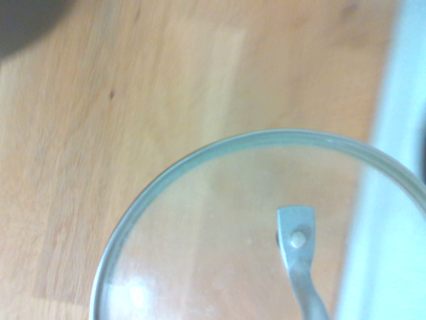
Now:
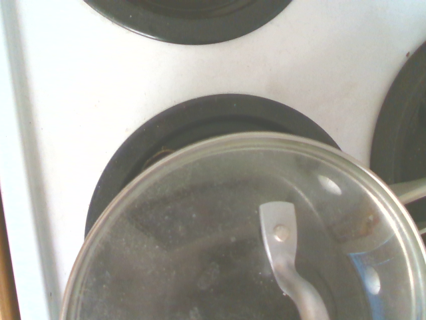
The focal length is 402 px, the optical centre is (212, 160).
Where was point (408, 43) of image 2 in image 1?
out of view
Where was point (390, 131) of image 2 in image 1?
out of view
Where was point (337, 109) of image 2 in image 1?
out of view
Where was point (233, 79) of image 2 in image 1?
out of view
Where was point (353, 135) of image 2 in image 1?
out of view
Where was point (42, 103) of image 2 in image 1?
[383, 309]
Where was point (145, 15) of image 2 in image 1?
out of view
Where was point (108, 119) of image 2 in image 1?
out of view
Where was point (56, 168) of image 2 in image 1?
out of view
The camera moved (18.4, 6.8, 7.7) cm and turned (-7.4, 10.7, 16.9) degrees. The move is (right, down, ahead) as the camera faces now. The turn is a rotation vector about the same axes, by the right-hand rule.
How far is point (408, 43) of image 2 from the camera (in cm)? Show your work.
Same point in image 1: out of view, so can't triangulate
Estimated depth ≈ 27.6 cm
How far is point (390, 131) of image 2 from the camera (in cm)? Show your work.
Same point in image 1: out of view, so can't triangulate
Estimated depth ≈ 26.9 cm
